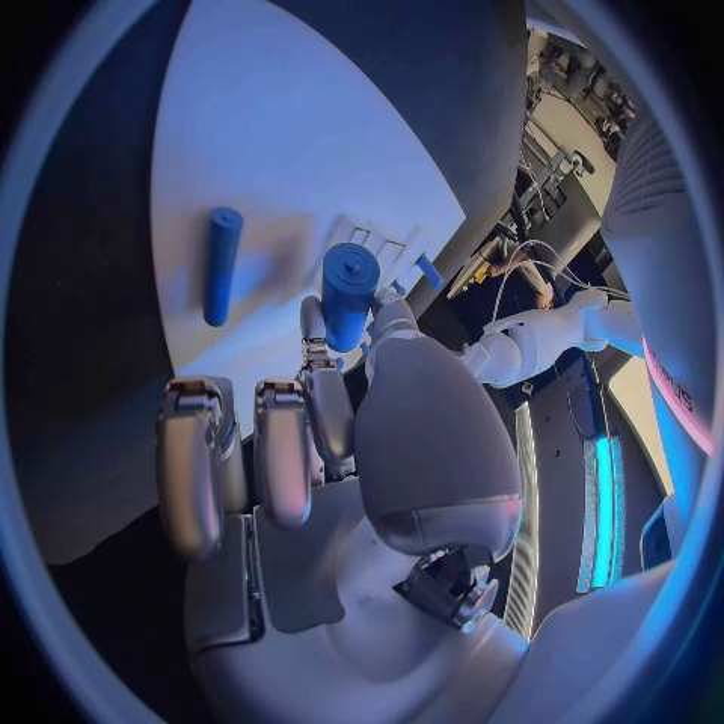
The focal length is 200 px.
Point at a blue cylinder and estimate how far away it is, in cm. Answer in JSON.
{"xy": [225, 230], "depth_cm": 6.3}
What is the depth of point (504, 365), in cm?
32.9
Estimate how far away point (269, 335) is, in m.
0.162
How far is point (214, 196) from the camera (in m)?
0.061
